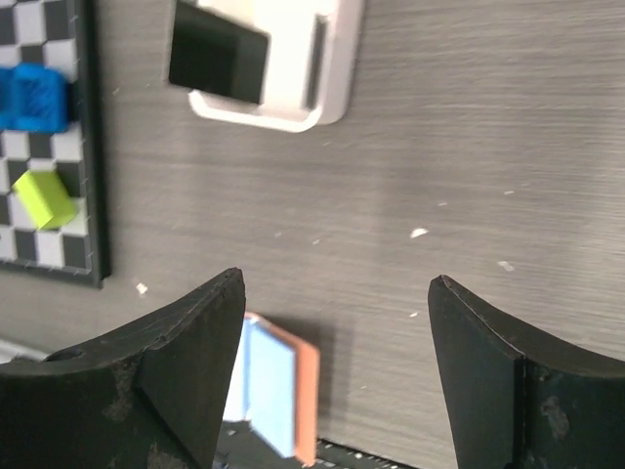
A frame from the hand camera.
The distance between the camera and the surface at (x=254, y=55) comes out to 12.7 inches.
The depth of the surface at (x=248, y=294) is 14.8 inches.
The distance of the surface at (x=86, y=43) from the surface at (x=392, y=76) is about 11.1 inches.
